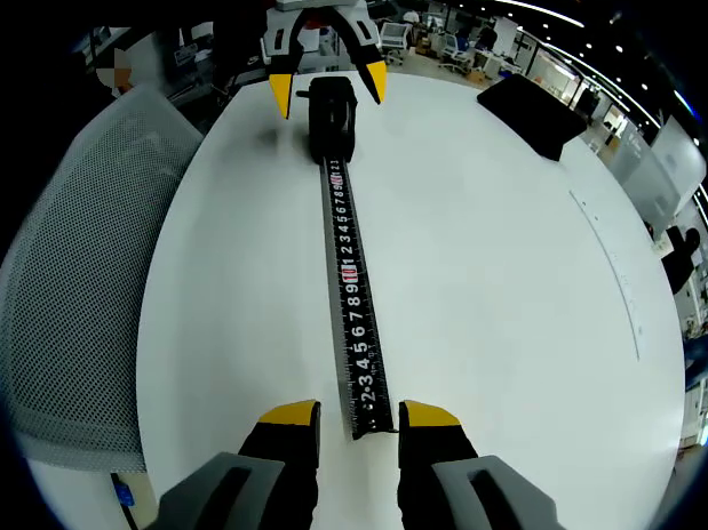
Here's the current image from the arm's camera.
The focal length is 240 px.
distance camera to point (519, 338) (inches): 6
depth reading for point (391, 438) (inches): 5
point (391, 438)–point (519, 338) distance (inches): 5
